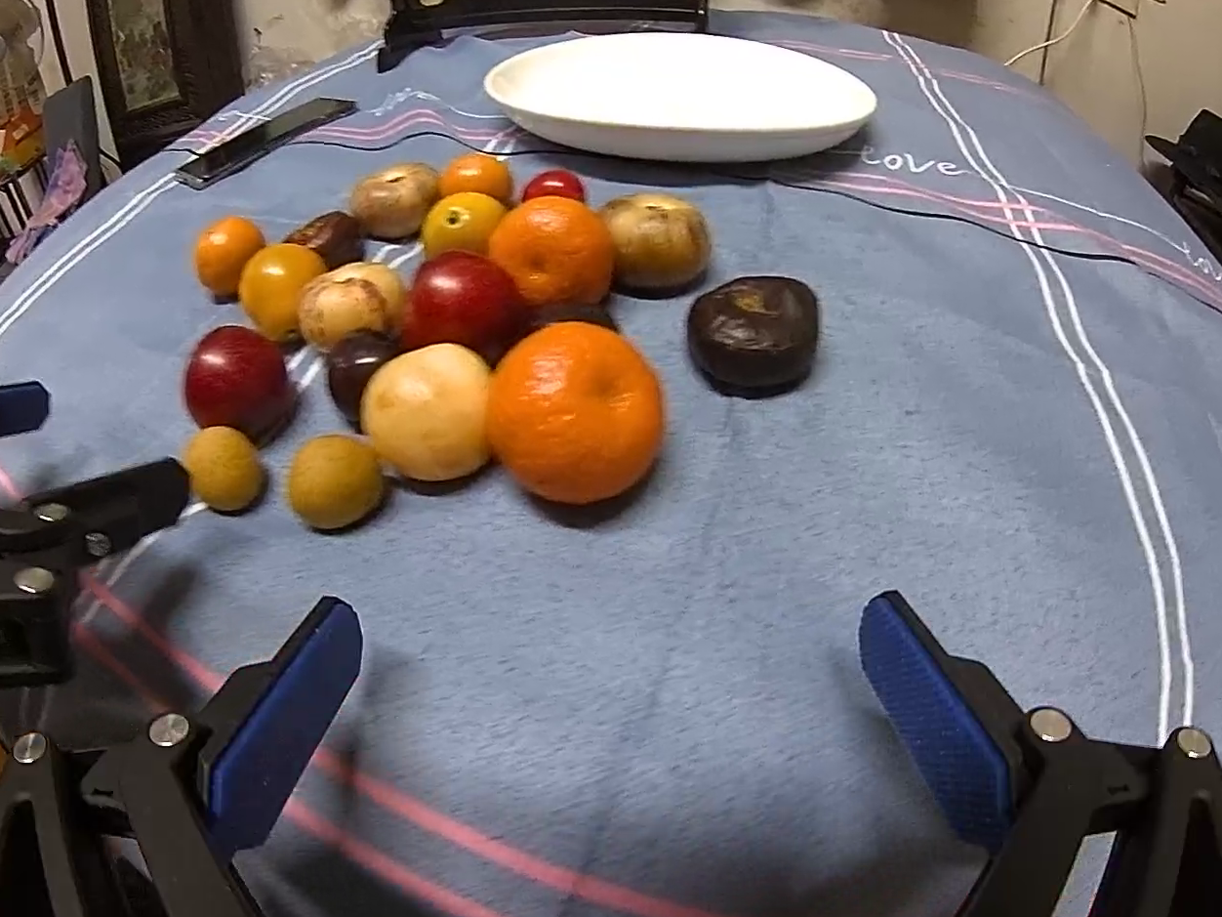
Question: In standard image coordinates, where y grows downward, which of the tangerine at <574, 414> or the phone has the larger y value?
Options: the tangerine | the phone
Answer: the tangerine

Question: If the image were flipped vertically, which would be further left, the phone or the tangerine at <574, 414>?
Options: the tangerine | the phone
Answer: the phone

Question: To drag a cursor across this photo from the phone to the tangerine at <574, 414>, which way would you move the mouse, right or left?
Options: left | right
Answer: right

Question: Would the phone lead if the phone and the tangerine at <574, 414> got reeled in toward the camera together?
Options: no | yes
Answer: no

